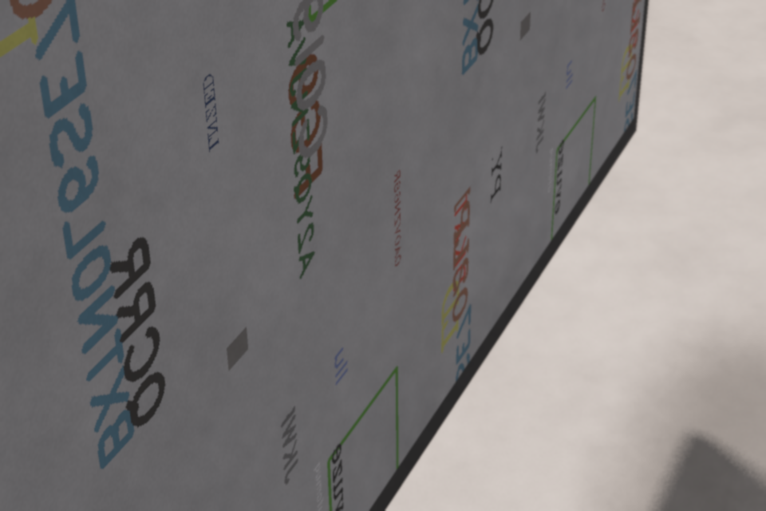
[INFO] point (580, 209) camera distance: 0.590 m.
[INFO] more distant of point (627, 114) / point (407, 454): Point (627, 114).
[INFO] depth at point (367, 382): 0.413 m.
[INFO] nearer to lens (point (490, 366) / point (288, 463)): Point (288, 463).
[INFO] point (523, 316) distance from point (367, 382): 0.354 m.
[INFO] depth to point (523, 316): 0.759 m.
